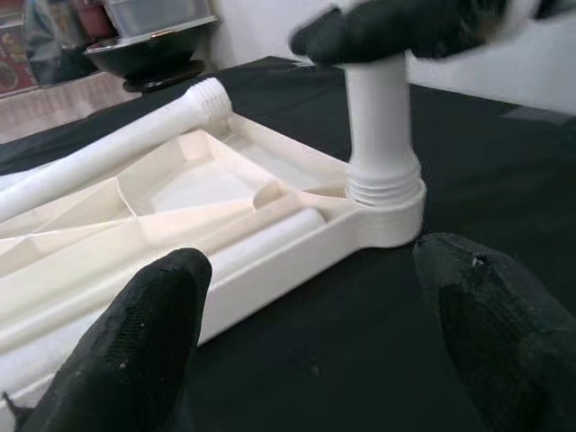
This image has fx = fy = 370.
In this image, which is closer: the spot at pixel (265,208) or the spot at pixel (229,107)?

the spot at pixel (265,208)

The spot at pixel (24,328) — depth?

22.4 centimetres

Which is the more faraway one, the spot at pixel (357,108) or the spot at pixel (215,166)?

the spot at pixel (215,166)

